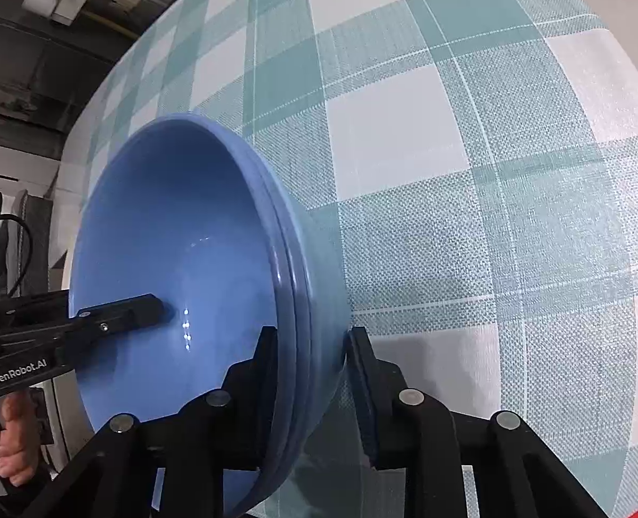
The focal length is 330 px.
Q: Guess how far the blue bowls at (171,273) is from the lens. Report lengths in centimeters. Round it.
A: around 19 centimeters
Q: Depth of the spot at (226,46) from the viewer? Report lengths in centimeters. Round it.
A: around 27 centimeters
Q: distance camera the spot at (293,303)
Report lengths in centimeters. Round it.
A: around 8 centimeters
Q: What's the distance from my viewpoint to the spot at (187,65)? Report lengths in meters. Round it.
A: around 0.31 meters
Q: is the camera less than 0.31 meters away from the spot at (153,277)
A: yep
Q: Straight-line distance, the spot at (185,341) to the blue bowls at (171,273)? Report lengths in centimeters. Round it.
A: around 4 centimeters
